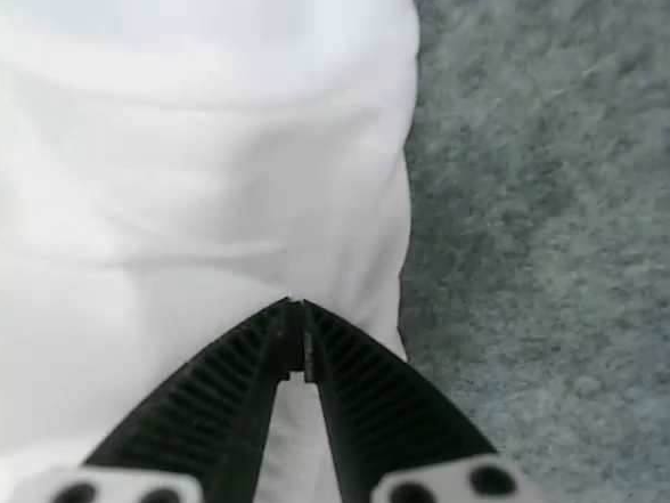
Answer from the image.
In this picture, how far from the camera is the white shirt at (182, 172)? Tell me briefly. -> Looks like 4.6 inches.
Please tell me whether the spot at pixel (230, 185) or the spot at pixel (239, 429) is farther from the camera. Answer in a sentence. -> The more distant is the spot at pixel (230, 185).
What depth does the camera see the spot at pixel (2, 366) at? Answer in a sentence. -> I'd say 5.5 inches.
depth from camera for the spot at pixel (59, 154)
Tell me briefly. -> Estimated at 4.5 inches.
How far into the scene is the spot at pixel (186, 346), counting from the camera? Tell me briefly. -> Roughly 5.5 inches from the viewpoint.
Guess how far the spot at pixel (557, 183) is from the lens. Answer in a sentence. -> It's about 4.2 inches away.
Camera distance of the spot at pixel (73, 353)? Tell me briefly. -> Approximately 5.5 inches.
